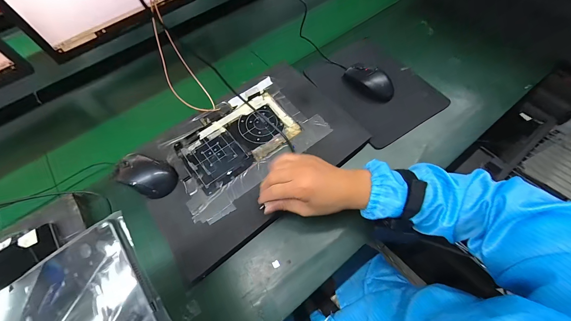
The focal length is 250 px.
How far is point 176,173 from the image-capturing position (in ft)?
1.413

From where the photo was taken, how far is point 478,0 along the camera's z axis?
0.571 meters

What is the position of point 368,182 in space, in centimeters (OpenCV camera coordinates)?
(12.1, 3.2, 36.2)

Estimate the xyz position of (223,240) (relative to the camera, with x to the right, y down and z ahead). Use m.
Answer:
(-0.098, 0.126, 0.390)

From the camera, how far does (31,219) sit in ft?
1.304

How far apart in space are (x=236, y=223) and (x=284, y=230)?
0.079 m

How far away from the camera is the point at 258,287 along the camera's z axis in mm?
376

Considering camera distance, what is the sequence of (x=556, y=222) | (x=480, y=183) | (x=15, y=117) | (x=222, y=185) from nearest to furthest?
(x=556, y=222) → (x=480, y=183) → (x=222, y=185) → (x=15, y=117)

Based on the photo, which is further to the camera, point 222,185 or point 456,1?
point 456,1

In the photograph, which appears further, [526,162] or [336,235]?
[526,162]

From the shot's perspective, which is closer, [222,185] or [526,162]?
[222,185]

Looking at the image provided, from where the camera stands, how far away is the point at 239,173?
0.434m

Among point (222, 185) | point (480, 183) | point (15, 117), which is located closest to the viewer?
point (480, 183)

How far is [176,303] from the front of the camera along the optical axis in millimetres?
365

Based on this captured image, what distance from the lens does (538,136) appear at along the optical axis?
0.650m

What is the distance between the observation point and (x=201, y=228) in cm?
39.2

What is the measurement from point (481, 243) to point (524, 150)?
448 mm

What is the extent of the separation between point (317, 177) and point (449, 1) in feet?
2.305

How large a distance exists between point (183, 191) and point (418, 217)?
0.373 meters

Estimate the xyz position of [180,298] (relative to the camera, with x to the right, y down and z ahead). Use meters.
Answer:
(-0.157, 0.206, 0.369)

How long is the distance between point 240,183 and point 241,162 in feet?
0.137

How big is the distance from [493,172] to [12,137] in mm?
1164

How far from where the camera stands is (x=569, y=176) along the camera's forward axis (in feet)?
1.998
